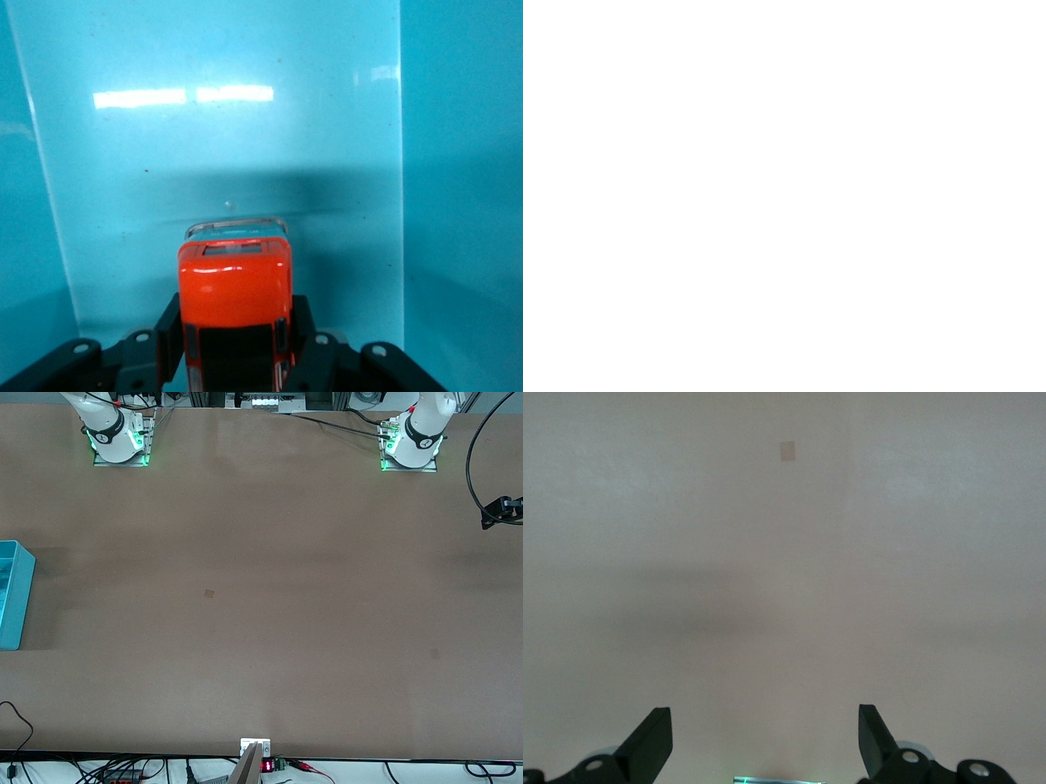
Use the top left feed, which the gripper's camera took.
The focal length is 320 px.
camera proximity the spot at column 21, row 292 vs the spot at column 235, row 303 = The spot at column 235, row 303.
which nearer the bus at column 235, row 307 or the spot at column 115, row 316 = The bus at column 235, row 307.
the spot at column 196, row 366 depth estimate = 116 mm.
the spot at column 310, row 346 or the spot at column 117, row 267 in front = The spot at column 310, row 346.
dist the spot at column 310, row 346 to the bus at column 235, row 307 = 30 mm.
